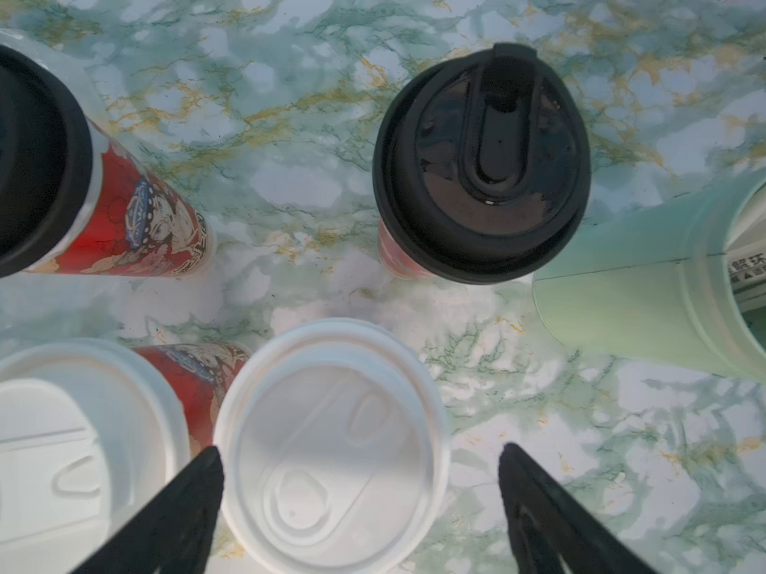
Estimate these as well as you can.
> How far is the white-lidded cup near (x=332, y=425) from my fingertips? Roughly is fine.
2 cm
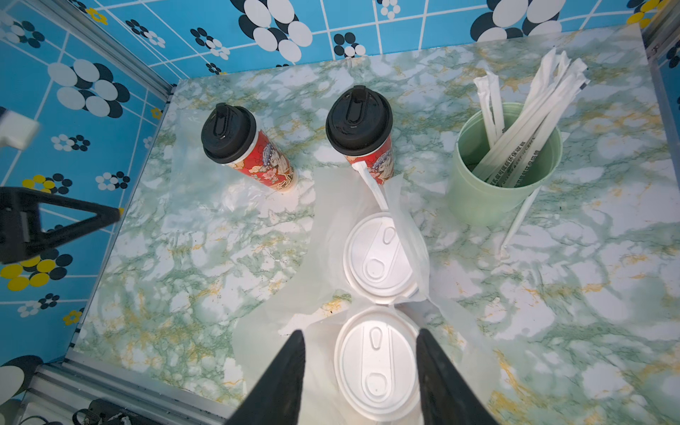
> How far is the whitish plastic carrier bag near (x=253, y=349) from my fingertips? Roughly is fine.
41 cm
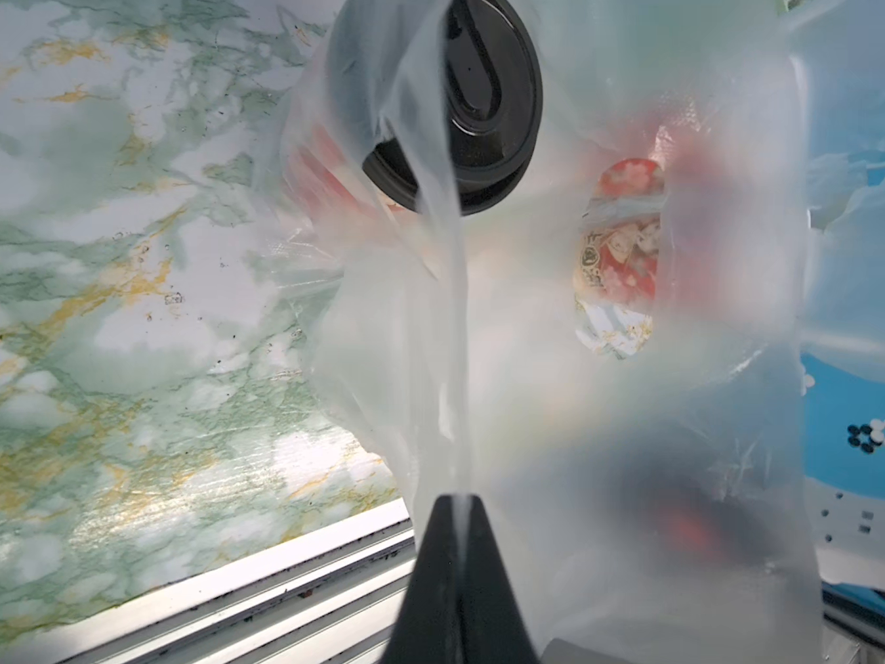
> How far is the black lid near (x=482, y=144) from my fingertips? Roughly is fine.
12 cm
